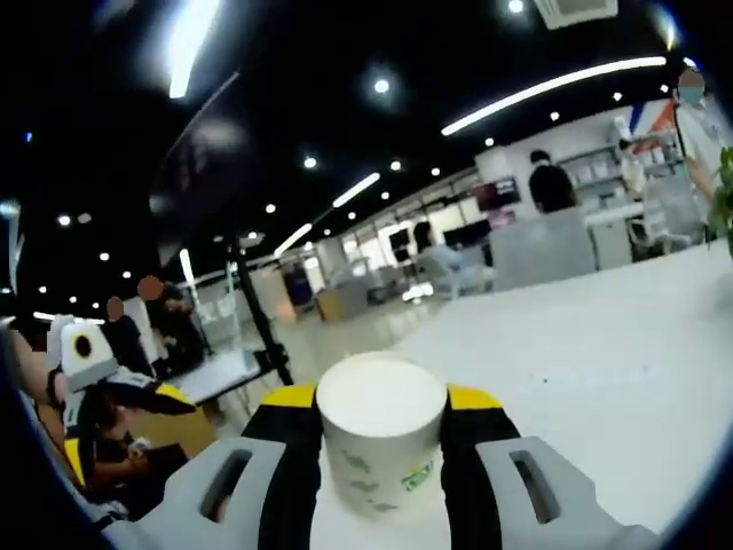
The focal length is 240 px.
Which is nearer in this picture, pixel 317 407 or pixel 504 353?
pixel 317 407

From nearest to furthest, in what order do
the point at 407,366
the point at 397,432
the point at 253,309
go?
the point at 397,432, the point at 407,366, the point at 253,309

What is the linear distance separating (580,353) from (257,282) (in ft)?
18.83

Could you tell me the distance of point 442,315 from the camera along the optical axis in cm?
92.9

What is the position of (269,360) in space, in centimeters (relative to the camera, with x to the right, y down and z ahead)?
(-31.8, 23.5, 62.9)

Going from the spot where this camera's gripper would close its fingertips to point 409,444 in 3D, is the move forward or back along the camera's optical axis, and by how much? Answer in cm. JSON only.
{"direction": "back", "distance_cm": 5.4}

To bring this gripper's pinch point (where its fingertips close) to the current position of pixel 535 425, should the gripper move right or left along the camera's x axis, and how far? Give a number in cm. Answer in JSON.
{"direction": "right", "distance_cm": 20.9}

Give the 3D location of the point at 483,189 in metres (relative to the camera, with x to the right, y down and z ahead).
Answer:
(1.228, -1.054, 2.536)

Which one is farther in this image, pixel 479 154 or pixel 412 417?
pixel 479 154

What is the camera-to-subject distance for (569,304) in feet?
1.76

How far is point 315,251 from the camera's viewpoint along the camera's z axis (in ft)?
16.84

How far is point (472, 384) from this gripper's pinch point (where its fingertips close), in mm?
373

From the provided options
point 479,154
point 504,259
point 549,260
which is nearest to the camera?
point 549,260

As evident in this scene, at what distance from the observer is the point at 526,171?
11.980 feet

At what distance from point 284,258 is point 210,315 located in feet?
7.47

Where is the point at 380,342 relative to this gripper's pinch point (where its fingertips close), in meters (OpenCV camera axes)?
(0.011, 0.802, 3.134)

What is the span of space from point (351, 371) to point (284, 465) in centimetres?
5.5

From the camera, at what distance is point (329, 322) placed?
16.926 feet

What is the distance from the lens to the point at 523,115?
3.04 m

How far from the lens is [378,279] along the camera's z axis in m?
5.12

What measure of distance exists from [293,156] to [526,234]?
3096 mm

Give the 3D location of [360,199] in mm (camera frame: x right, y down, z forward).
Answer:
(-423, -1773, 5225)

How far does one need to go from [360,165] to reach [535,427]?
4154 millimetres

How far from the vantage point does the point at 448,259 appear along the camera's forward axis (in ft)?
7.33

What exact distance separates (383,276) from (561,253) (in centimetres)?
442.6

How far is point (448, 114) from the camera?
2.86 m

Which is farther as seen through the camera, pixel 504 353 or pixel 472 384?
pixel 504 353
